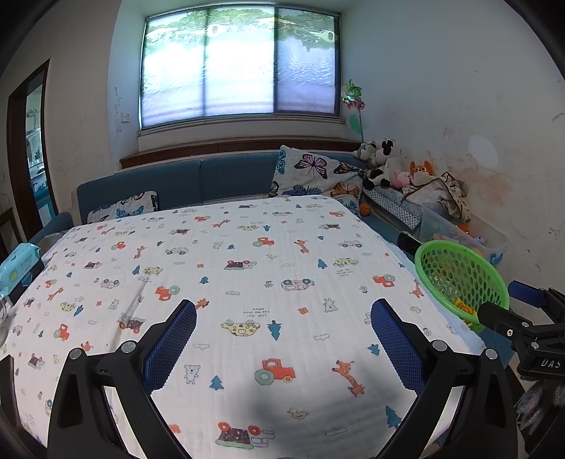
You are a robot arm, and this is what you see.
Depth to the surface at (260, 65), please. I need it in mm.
Roughly 1588 millimeters
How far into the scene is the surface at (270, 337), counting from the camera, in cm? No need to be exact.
Roughly 26 centimeters
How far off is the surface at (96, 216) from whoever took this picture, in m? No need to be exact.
Roughly 1.02 meters
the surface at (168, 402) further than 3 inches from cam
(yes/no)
Yes
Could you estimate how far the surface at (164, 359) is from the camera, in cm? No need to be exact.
Roughly 7 centimeters
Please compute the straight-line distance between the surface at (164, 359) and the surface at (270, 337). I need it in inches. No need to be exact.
Roughly 8 inches
